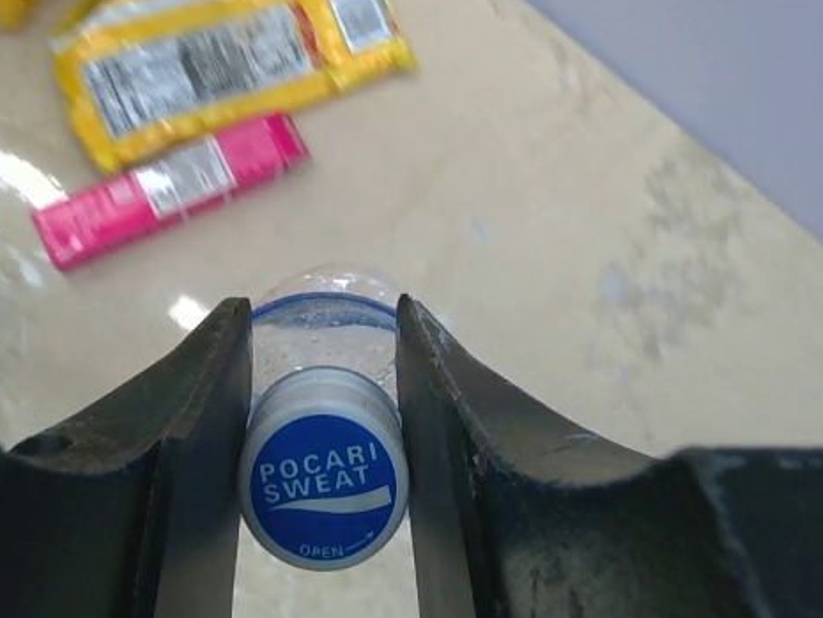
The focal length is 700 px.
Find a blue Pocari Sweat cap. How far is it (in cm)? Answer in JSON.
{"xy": [323, 487], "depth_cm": 11.4}
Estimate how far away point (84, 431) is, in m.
0.077
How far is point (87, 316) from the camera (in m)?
0.437
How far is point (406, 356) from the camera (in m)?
0.125
